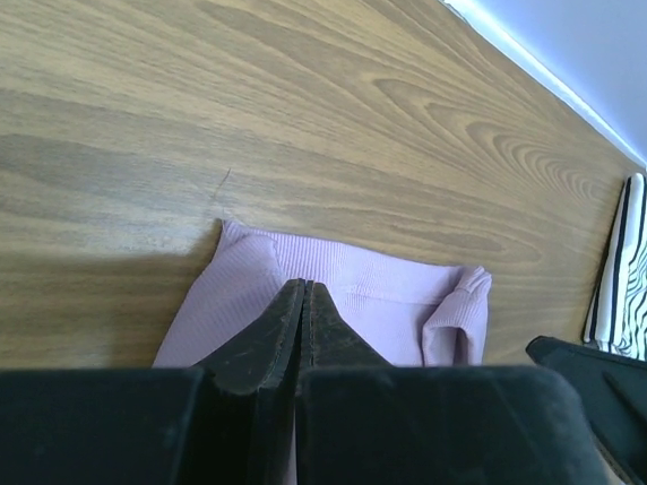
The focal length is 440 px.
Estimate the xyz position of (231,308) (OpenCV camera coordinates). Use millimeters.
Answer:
(-32, 23, 155)

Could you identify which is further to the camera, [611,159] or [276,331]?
[611,159]

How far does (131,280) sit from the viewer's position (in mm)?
157

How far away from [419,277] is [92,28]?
201 millimetres

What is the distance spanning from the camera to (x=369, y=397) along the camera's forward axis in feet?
0.106

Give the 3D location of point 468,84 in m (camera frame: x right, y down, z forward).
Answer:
(0.095, -0.103, 0.287)

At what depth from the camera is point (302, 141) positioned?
202 mm

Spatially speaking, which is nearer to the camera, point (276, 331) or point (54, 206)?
point (276, 331)

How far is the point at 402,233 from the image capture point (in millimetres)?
253

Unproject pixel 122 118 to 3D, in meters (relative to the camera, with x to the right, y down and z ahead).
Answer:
(-0.069, -0.043, 0.151)

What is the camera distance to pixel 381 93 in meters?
0.233

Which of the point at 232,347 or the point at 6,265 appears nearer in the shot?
the point at 232,347

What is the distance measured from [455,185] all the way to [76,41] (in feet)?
0.724

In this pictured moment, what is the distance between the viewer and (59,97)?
0.138 meters

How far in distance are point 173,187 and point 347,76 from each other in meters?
0.105

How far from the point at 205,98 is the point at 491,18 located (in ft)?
0.767

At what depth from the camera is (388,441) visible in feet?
0.100

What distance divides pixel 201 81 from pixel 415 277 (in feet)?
0.527

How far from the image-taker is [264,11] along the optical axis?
183 millimetres

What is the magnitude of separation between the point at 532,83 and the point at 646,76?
0.115 metres

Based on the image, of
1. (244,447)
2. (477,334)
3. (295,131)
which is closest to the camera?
(244,447)

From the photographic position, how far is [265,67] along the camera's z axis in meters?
0.186

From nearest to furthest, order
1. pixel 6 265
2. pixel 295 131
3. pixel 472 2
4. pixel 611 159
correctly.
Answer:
pixel 6 265
pixel 295 131
pixel 472 2
pixel 611 159
